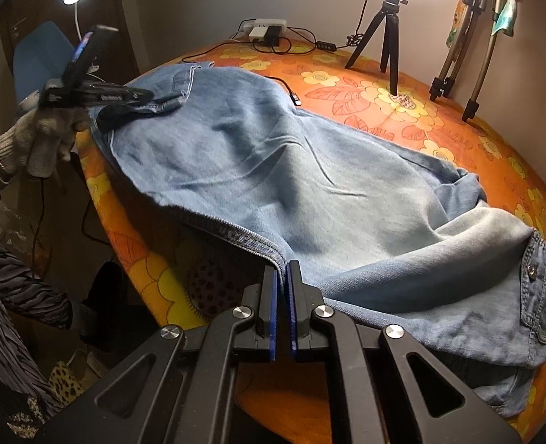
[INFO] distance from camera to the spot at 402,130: 272 millimetres
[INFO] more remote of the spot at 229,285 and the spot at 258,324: The spot at 229,285
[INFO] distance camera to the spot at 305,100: 300 millimetres
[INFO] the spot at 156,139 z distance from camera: 220 millimetres
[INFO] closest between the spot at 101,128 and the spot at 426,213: The spot at 426,213
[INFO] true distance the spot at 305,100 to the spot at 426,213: 236 millimetres
